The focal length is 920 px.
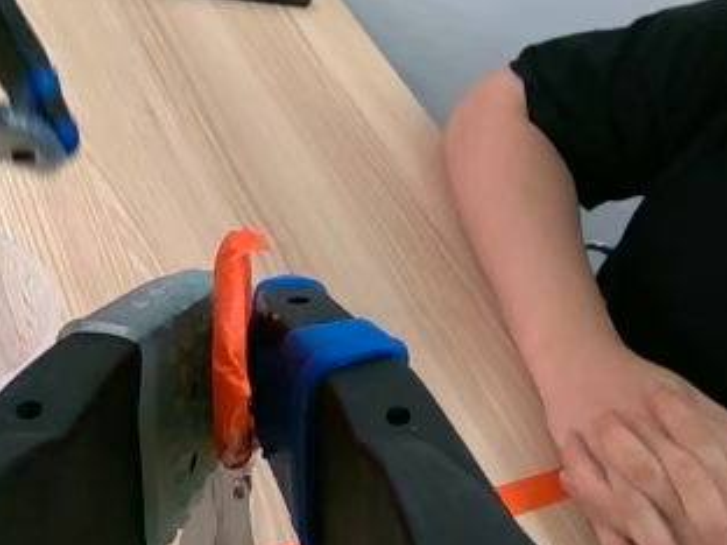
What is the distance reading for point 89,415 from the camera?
90 mm

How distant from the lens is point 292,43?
0.784m

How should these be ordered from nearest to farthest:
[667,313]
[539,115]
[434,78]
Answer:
[667,313], [539,115], [434,78]

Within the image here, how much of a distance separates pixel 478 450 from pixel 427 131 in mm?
320

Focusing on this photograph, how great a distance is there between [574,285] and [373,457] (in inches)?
21.28

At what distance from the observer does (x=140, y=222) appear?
0.562 m

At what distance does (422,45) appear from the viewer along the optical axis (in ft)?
3.170

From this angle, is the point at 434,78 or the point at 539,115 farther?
the point at 434,78

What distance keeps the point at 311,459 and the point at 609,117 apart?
0.590m

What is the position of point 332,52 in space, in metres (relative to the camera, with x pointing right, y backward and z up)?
(-0.028, -0.800, 0.192)

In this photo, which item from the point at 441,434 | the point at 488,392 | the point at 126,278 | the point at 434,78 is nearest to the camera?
the point at 441,434

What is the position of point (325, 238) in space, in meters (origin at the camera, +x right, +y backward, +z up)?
(-0.027, -0.622, 0.023)

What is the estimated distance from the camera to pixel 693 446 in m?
0.493

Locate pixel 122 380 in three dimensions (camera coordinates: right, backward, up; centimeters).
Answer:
(-2.6, -9.8, -1.2)

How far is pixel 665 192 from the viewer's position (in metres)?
0.637

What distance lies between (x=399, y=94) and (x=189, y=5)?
0.192 m

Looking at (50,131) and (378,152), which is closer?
(50,131)

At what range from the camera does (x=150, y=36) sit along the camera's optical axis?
70.6 centimetres

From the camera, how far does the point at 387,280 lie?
0.619 meters

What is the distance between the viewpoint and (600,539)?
20.26 inches

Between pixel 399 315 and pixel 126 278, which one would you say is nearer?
pixel 126 278

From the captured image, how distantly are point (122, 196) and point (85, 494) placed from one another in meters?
0.500

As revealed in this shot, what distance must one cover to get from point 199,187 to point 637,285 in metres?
0.315
